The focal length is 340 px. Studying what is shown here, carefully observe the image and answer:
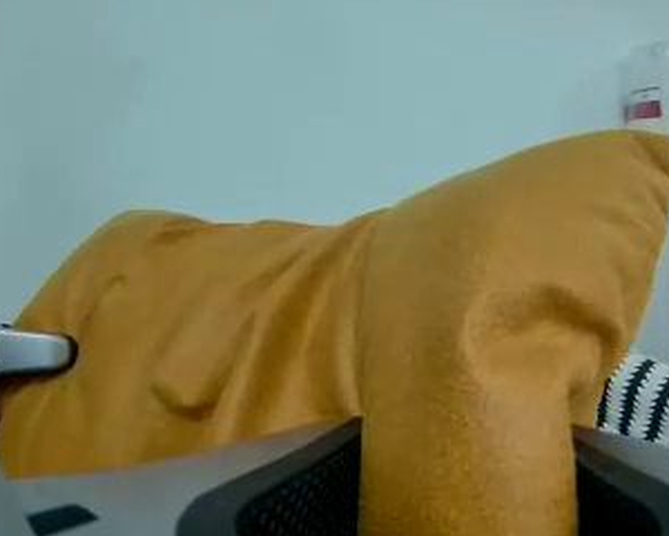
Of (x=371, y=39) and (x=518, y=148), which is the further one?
(x=518, y=148)

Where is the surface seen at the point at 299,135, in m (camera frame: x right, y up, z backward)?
(-0.080, 0.271, -0.694)

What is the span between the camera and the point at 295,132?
69.2 centimetres

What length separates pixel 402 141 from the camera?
0.730 m

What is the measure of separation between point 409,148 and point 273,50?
1.179 ft

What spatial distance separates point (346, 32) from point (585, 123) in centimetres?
76.6

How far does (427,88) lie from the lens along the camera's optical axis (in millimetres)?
713

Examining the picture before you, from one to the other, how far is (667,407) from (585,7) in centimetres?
120.2

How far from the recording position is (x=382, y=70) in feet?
2.264

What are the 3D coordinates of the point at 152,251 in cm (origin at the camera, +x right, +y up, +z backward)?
(-13.8, 1.2, -25.9)

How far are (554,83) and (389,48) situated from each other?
51.2 cm

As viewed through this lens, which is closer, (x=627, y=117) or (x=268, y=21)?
(x=268, y=21)

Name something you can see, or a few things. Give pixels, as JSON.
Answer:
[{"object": "cushion", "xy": [451, 349]}]

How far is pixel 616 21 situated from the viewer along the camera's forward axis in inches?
29.17

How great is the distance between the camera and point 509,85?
0.740 metres

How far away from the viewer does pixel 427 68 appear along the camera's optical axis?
703 mm

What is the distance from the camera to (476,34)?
70.0 cm
